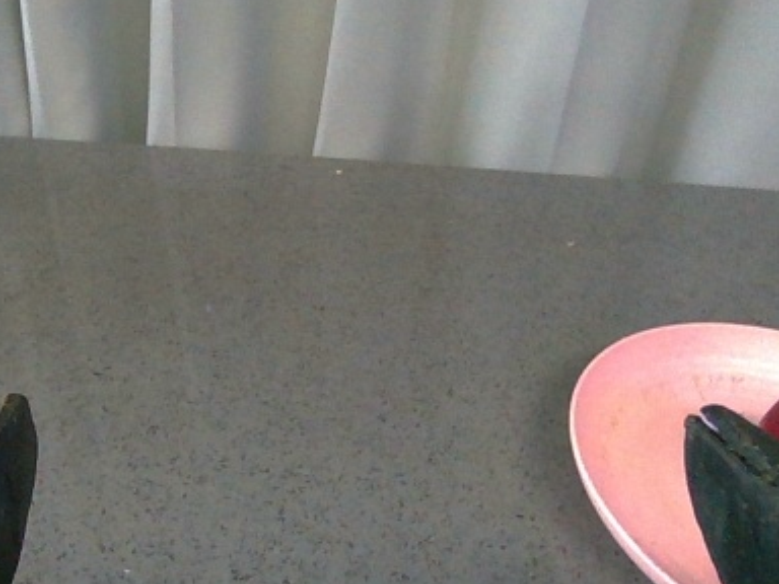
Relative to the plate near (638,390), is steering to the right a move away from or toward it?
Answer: toward
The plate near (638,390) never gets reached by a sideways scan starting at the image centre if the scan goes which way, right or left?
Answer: left
